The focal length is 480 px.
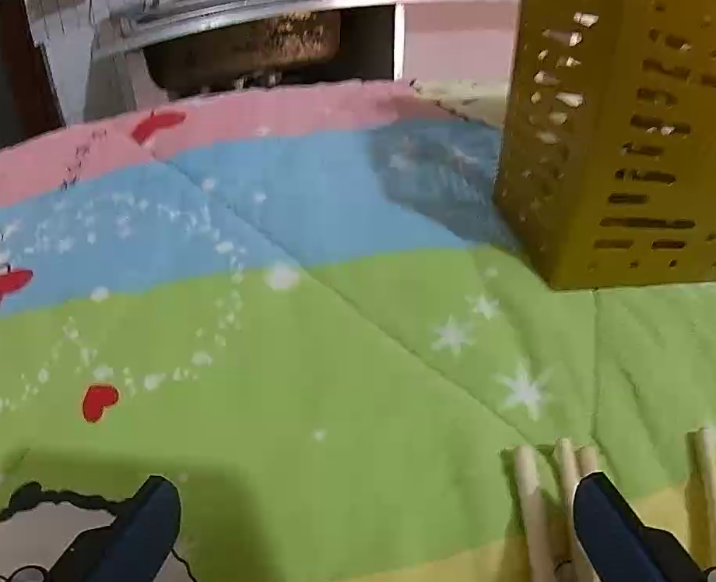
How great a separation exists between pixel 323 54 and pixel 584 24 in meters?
0.98

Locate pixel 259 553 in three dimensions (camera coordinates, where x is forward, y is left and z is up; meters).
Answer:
(0.109, 0.026, -0.067)

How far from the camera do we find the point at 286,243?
0.20 metres

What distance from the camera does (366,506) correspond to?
0.390 ft

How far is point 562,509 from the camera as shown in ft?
0.38

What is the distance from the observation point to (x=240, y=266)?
18.9 centimetres

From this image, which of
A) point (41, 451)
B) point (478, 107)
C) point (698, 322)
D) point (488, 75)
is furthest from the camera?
point (488, 75)

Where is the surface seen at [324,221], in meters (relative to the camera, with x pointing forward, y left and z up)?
(0.209, 0.015, 0.030)

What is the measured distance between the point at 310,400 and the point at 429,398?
0.04 meters

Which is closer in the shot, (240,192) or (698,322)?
(698,322)

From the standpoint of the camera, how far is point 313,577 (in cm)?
10.4

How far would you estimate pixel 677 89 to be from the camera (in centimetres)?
12.8

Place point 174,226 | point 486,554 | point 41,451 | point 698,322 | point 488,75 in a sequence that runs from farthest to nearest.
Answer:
point 488,75
point 174,226
point 698,322
point 41,451
point 486,554

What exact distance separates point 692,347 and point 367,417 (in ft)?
0.42

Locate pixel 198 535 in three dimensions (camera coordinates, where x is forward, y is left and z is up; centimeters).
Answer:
(11.2, 4.4, -6.4)

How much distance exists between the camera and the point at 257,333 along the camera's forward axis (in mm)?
164

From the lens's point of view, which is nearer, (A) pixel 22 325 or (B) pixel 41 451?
(B) pixel 41 451

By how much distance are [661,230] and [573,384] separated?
3.13 inches

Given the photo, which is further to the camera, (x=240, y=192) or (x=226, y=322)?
(x=240, y=192)

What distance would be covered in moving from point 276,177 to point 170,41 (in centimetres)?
81.3

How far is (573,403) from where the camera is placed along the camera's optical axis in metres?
0.14

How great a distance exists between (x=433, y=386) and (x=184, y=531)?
87mm

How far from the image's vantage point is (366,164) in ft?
0.80
